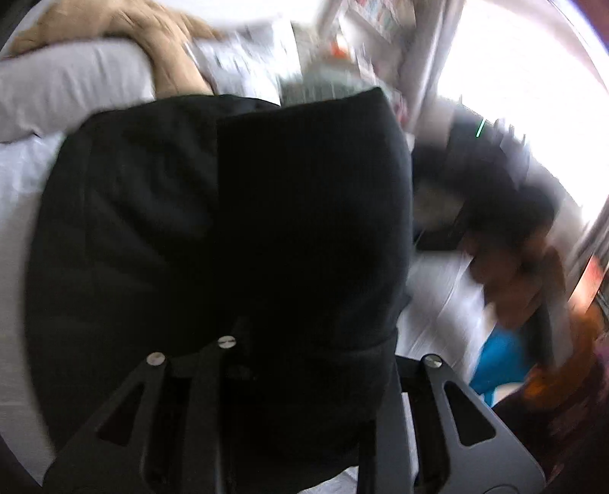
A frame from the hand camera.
camera distance: pixel (335, 79) less than pixel (271, 53)?
=> no
camera distance: pixel (356, 59) less than pixel (426, 65)?
=> yes
camera distance: pixel (445, 89) less than pixel (300, 79)?
=> no
